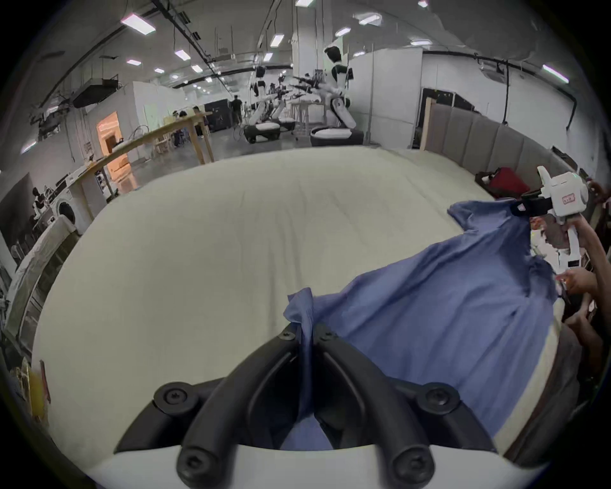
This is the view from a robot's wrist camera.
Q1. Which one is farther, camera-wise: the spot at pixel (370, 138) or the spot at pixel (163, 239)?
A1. the spot at pixel (370, 138)

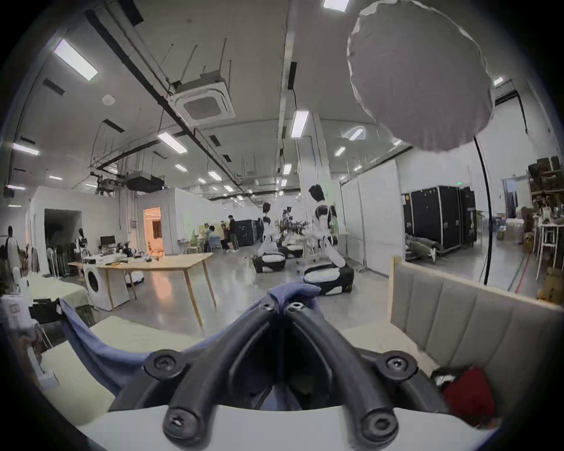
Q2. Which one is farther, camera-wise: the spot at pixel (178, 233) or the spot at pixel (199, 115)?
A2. the spot at pixel (178, 233)

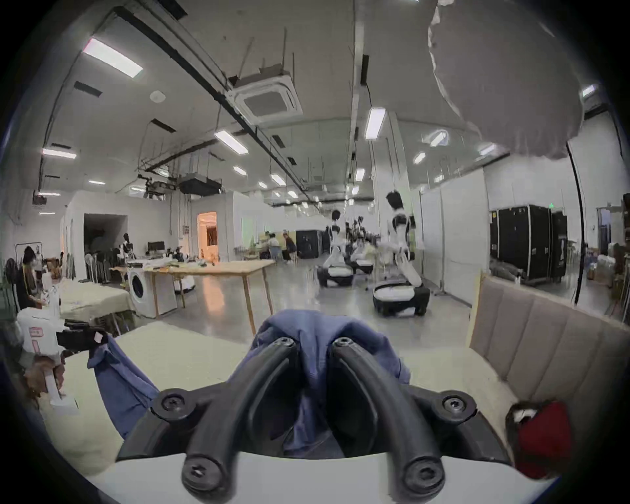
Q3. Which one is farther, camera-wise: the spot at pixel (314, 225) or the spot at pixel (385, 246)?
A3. the spot at pixel (314, 225)

